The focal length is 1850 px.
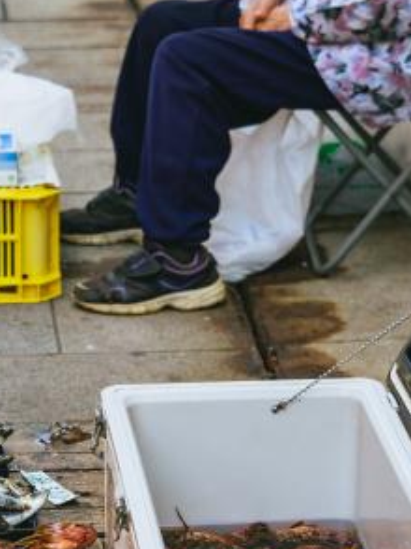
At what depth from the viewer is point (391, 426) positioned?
3461 millimetres

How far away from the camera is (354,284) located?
5542mm

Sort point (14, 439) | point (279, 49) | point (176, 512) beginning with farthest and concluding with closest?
point (279, 49) > point (14, 439) > point (176, 512)

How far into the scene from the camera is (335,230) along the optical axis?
19.5 feet

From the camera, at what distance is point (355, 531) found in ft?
11.9

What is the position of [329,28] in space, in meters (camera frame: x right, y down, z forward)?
(0.34, -0.66, 5.01)

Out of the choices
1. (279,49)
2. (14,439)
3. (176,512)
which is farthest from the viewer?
(279,49)

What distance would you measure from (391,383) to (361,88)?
152 centimetres

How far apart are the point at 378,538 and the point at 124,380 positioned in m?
1.53

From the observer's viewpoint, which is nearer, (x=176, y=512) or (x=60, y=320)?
(x=176, y=512)

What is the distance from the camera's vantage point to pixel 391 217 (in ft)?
19.9

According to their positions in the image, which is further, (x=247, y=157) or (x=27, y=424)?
(x=247, y=157)

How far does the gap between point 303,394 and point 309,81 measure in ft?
5.80

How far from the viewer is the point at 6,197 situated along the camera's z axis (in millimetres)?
5117

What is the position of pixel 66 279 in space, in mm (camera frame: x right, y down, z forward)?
(-415, 14, 5516)

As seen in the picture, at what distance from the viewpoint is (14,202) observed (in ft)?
16.9

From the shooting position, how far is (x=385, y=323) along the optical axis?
5304mm

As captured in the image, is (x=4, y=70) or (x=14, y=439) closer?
(x=14, y=439)

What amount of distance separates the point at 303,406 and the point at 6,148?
1.88 m

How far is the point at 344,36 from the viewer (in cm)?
503

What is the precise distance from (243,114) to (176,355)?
2.28 ft

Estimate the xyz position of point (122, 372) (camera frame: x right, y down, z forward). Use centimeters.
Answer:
(-22, 26, 497)

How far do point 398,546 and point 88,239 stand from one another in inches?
100
